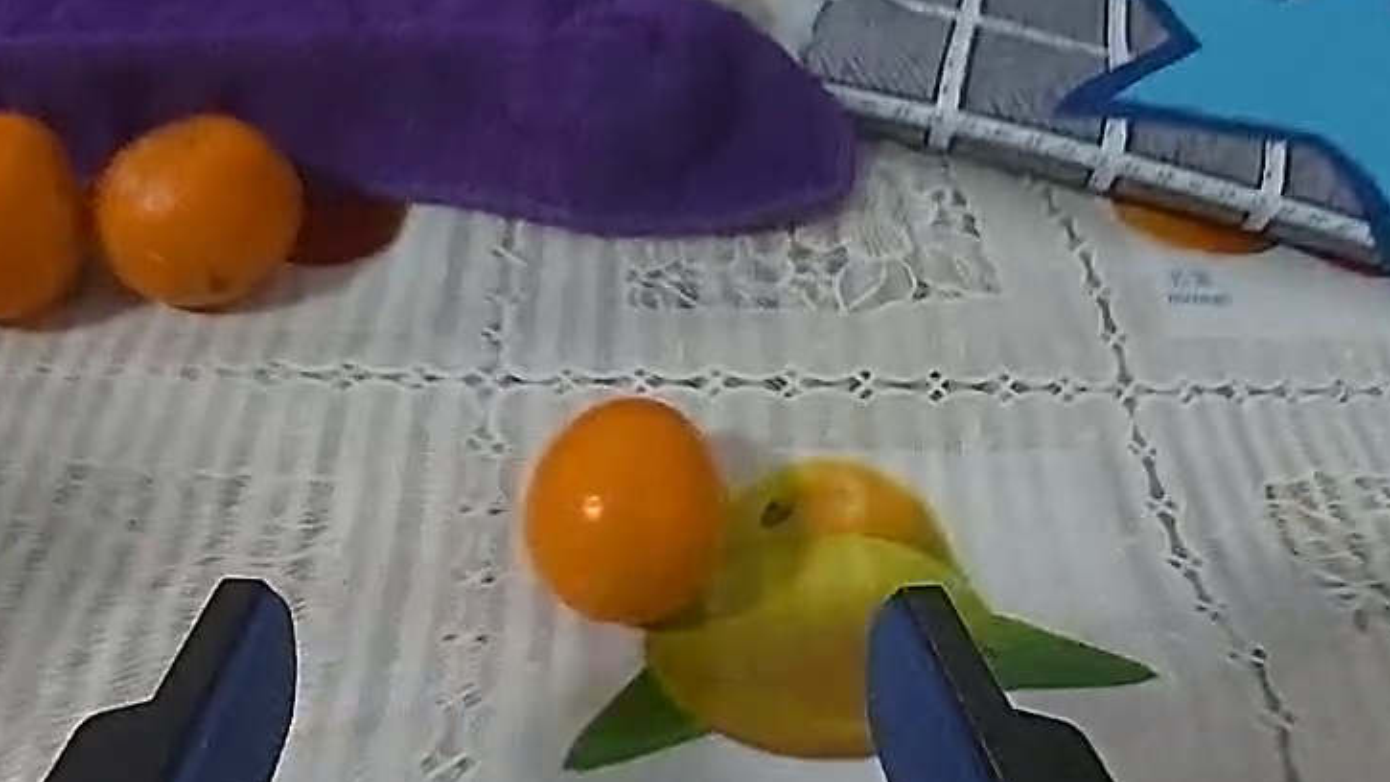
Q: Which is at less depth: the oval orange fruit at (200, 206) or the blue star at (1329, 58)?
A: The oval orange fruit is in front.
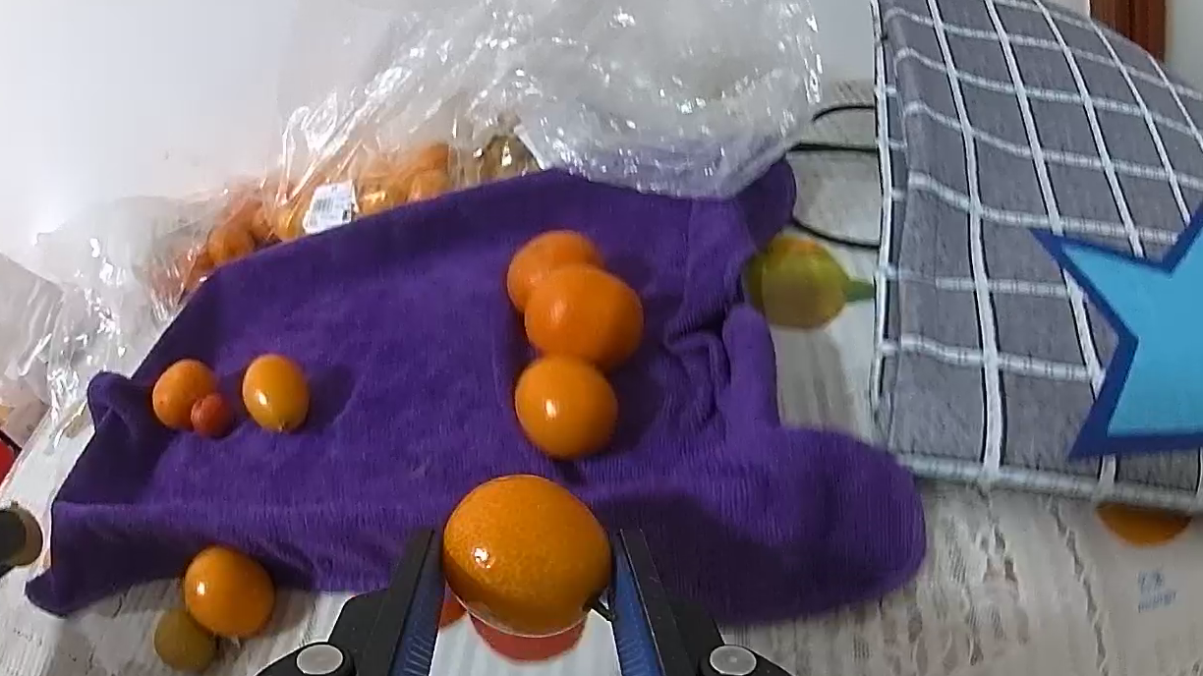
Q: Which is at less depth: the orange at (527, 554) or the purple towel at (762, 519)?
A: The orange is in front.
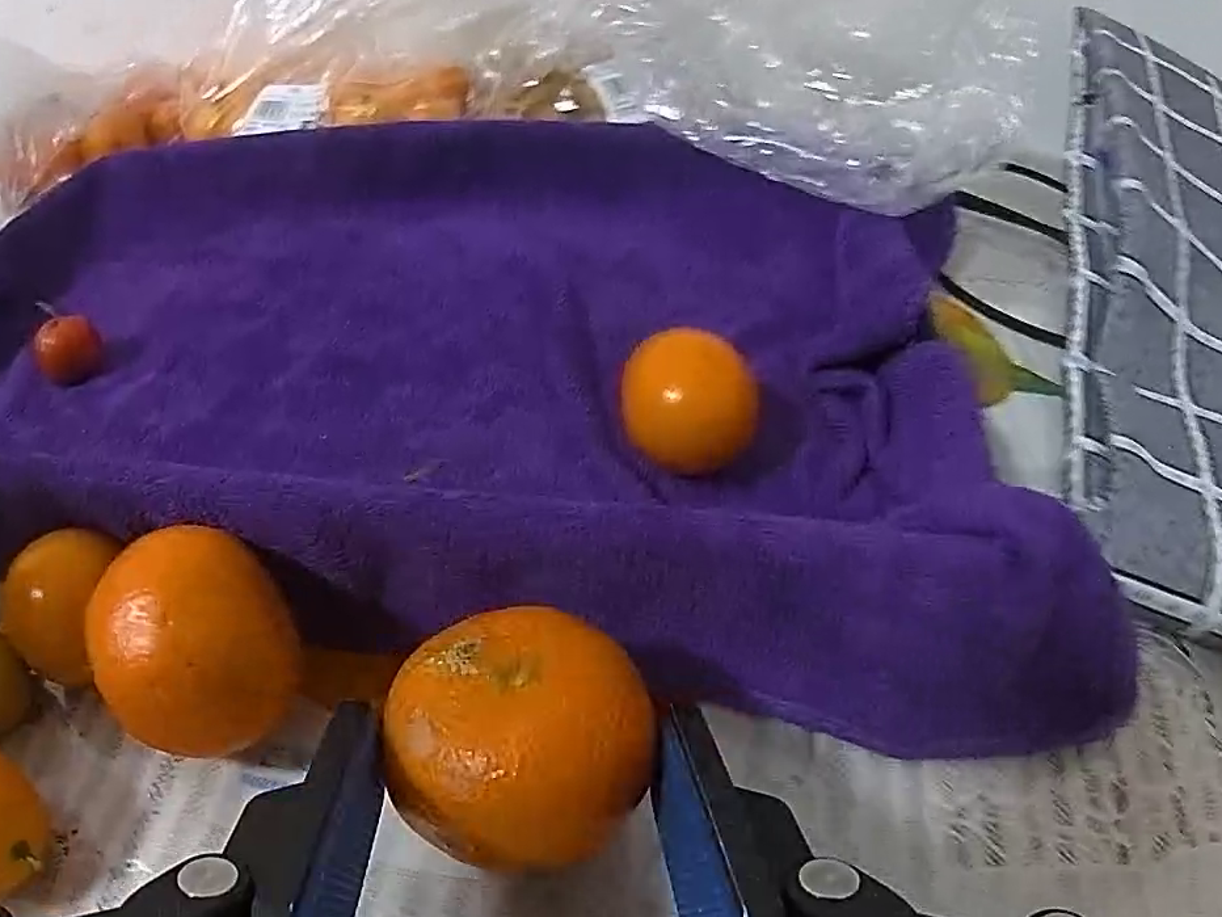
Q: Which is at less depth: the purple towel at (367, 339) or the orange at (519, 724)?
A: The orange is in front.
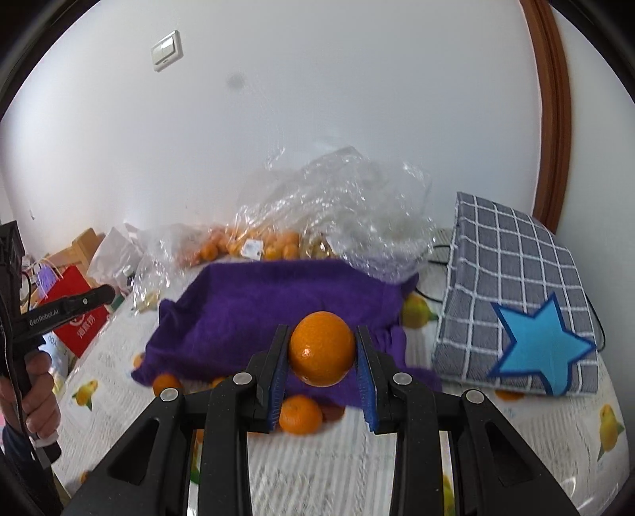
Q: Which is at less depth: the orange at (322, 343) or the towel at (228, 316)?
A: The orange is in front.
